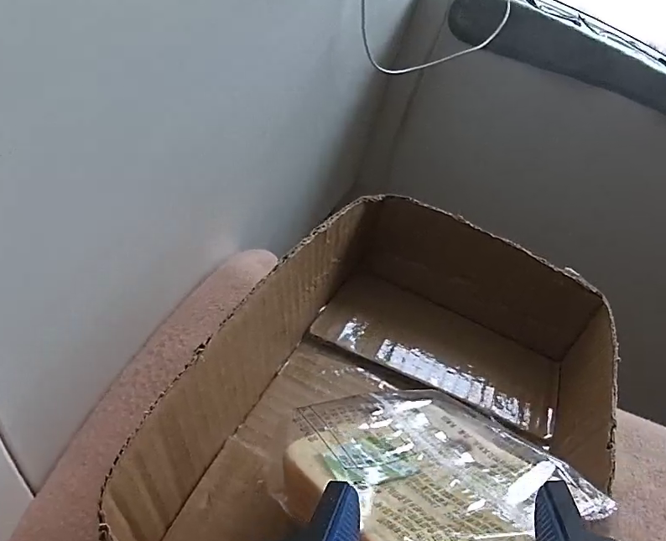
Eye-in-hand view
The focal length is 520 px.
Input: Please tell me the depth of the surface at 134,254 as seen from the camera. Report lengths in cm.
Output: Roughly 25.4 cm.
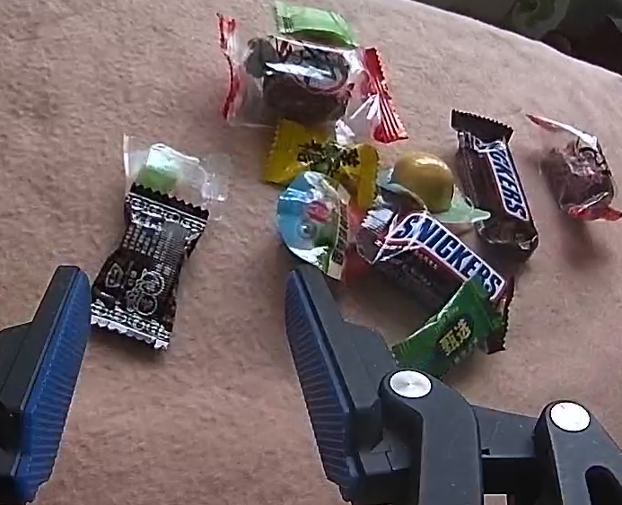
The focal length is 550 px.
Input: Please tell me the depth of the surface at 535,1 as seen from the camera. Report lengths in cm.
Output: Roughly 92.0 cm.
